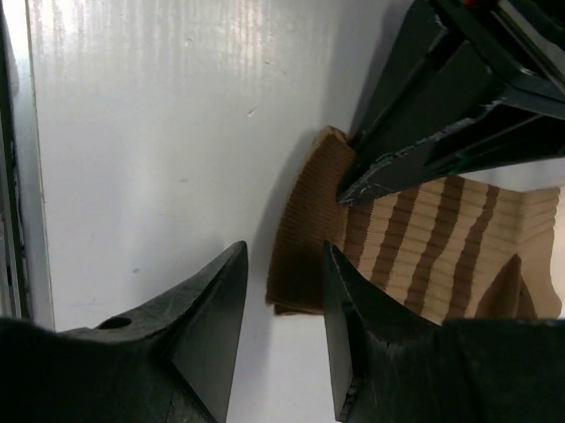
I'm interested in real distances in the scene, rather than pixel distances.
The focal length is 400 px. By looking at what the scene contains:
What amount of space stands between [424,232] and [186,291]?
0.471ft

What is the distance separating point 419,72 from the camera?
0.423ft

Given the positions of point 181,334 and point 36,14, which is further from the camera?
point 36,14

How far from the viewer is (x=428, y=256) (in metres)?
0.209

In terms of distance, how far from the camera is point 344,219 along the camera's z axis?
18.3 cm

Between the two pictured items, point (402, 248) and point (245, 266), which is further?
point (402, 248)

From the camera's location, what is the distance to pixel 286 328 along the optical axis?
194mm

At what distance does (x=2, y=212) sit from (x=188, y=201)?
0.213 feet

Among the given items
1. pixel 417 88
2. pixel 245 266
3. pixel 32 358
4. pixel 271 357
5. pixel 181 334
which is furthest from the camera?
pixel 271 357

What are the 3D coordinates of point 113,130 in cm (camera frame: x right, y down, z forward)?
(-6.3, -3.0, 14.9)

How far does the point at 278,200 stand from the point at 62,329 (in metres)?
0.102

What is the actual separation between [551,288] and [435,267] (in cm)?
9.9

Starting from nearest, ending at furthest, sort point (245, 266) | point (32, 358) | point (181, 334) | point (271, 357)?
point (32, 358) → point (181, 334) → point (245, 266) → point (271, 357)

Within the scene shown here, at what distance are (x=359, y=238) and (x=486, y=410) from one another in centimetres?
16.3

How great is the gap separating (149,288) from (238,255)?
5.6 centimetres

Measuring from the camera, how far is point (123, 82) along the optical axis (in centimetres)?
14.5

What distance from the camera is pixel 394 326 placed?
0.075m

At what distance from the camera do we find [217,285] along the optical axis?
0.103 meters

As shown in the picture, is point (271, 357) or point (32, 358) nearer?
point (32, 358)

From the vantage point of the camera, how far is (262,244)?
0.178m

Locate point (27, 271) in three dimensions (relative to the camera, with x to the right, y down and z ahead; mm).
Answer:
(-96, 23, 152)

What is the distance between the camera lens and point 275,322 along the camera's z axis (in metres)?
0.191

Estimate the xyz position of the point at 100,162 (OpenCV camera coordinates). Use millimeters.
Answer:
(-68, -19, 150)
